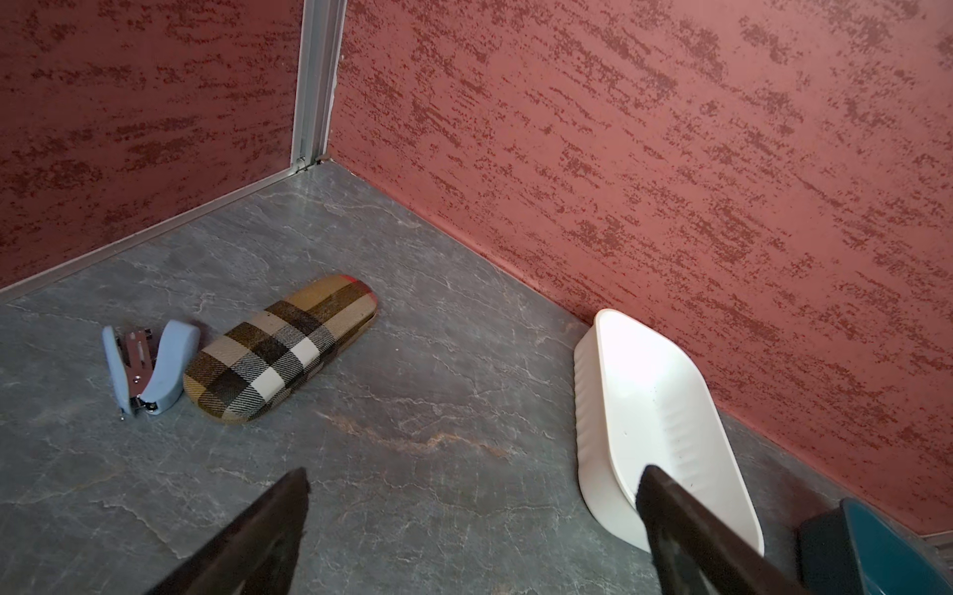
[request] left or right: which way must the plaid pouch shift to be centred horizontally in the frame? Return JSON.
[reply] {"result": "right"}
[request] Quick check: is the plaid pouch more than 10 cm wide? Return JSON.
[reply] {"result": false}
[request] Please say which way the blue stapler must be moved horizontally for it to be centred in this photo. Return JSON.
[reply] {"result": "right"}
